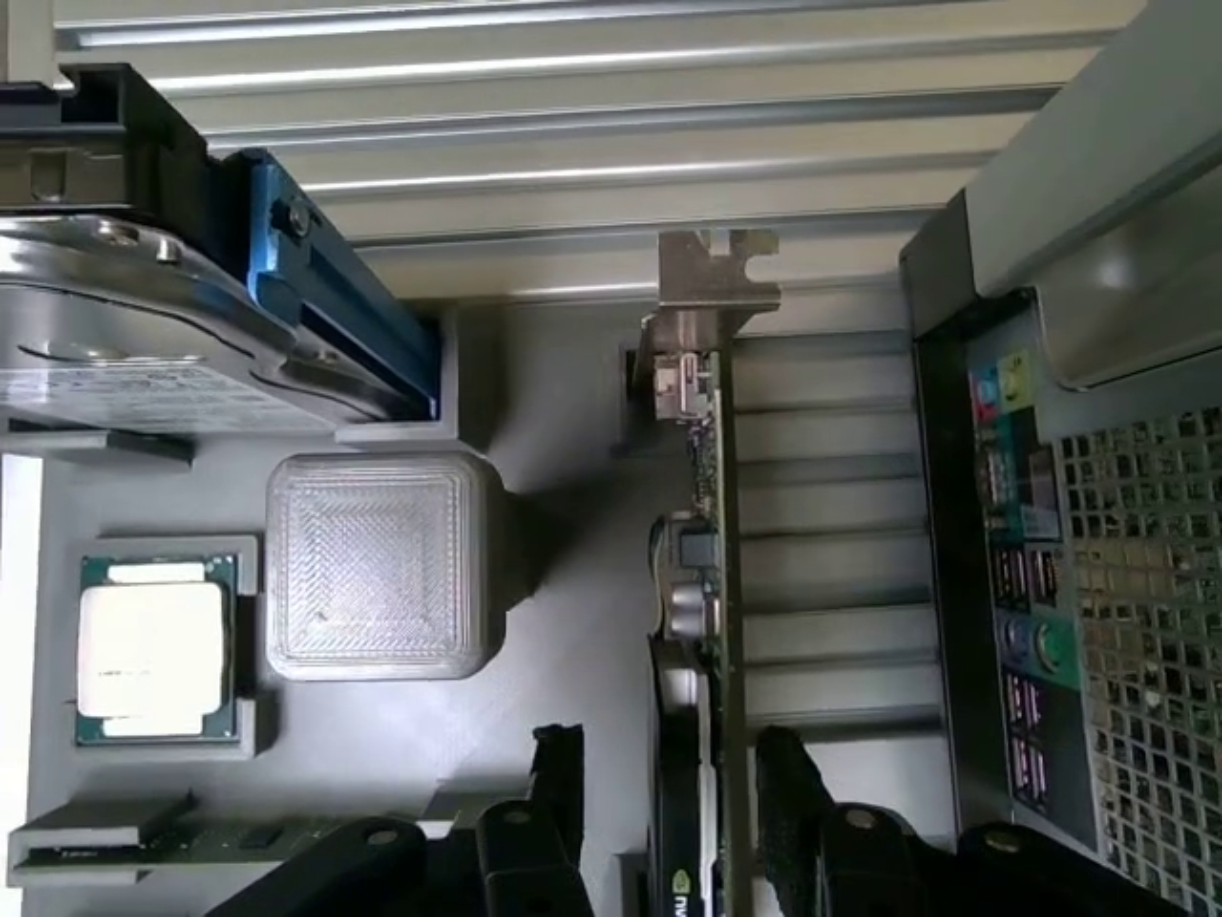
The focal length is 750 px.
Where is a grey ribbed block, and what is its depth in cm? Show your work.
Location: (375, 564)
Edge pixels: (266, 566), (497, 560)
Size in pixels = sqrt((497 - 266)^2 + (566 - 560)^2) = 231 px
Real size: about 2.9 cm
Distance = focal length * real size / size in pixels = 750 * 2.9 / 231 = 9.4 cm
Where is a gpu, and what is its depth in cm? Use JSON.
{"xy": [697, 631], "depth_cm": 16.0}
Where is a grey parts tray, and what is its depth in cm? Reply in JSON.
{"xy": [556, 404], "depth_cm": 23.8}
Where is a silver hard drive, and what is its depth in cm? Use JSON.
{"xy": [134, 323], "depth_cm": 11.2}
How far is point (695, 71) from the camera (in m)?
0.252
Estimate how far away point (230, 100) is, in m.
0.254
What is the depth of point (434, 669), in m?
0.092
